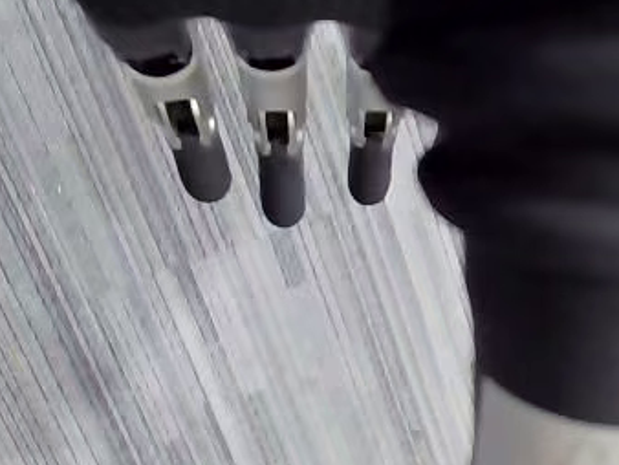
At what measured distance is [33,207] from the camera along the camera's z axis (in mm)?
530

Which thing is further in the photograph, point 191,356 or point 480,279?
point 191,356

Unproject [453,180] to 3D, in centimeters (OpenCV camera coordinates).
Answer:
(1.7, -0.6, 6.5)

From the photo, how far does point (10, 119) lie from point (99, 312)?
0.190 metres

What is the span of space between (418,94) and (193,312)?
0.544m

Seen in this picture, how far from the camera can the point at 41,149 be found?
53.5 centimetres

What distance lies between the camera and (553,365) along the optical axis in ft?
0.202

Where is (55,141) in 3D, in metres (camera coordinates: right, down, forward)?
(-0.234, -0.082, 0.540)

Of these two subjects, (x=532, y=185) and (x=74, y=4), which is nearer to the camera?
(x=532, y=185)

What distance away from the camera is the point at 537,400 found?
0.211 ft

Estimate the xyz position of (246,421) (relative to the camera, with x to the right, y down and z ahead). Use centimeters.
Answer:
(-6.9, 20.9, 59.6)

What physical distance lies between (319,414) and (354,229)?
0.736 ft

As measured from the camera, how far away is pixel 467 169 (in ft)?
0.203

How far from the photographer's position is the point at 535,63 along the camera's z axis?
0.053 m

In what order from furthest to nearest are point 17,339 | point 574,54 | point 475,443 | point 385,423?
point 385,423
point 17,339
point 475,443
point 574,54

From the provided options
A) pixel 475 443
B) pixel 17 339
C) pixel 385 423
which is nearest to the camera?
pixel 475 443

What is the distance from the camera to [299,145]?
0.513 ft

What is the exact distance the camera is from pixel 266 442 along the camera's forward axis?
603 millimetres

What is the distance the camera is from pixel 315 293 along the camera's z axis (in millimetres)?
642

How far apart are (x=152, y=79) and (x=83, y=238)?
464mm

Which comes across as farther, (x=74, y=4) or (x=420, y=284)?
(x=420, y=284)

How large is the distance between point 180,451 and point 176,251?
8.19 inches

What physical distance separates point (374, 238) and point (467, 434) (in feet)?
1.004
